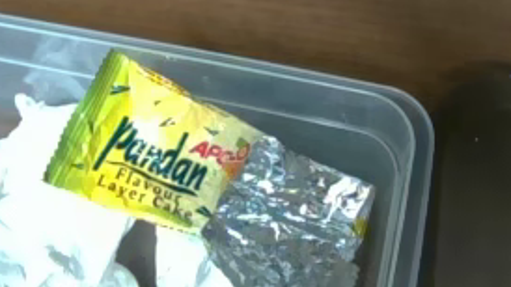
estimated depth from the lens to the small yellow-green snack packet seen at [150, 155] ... 24cm
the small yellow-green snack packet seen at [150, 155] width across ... 6cm
